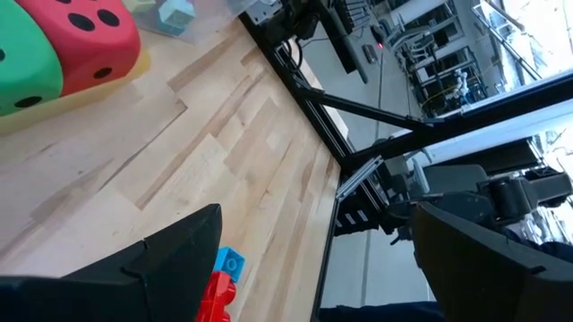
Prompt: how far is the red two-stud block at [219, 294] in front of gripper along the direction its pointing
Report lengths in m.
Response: 0.149 meters

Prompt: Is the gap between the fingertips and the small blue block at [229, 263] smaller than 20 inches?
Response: yep

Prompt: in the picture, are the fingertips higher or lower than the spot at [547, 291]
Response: higher

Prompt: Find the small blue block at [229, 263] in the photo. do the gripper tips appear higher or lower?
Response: higher

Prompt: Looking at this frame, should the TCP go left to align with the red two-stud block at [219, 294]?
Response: yep

